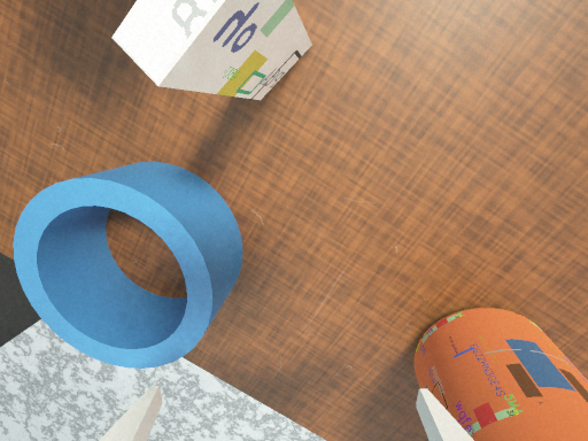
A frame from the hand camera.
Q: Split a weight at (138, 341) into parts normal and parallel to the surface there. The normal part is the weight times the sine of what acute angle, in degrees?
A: 0°
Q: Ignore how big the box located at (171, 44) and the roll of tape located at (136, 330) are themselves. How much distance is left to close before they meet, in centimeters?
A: 5.4cm
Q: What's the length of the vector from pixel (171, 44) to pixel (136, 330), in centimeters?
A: 16.0cm
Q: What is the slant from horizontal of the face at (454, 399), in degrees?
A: 90°
